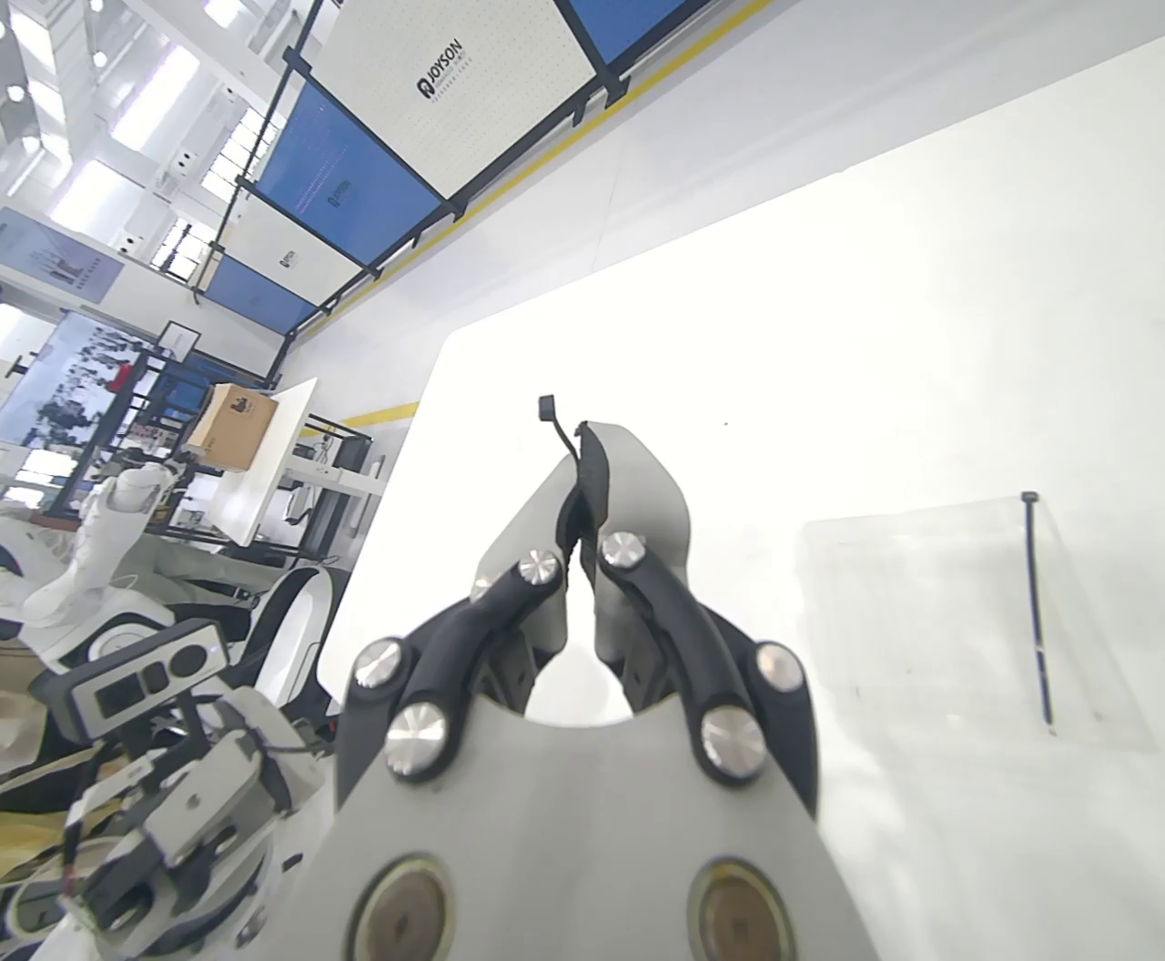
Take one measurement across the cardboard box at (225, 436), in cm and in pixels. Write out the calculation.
Actual size ≈ 28.2 cm
Edge pixels: (212, 466), (247, 389)
Apparent size = √((247 - 212)² + (466 - 389)²) = 85 px
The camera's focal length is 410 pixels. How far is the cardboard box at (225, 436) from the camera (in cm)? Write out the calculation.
Depth = focal length · actual size / apparent size = 410 · 28.2 / 85 = 136.0 cm
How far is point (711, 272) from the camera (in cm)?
38.9
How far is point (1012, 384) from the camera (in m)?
0.221
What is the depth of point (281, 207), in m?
2.941
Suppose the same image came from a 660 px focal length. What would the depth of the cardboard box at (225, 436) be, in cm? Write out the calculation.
Depth = focal length · actual size / apparent size = 660 · 28.2 / 85 = 219.0 cm
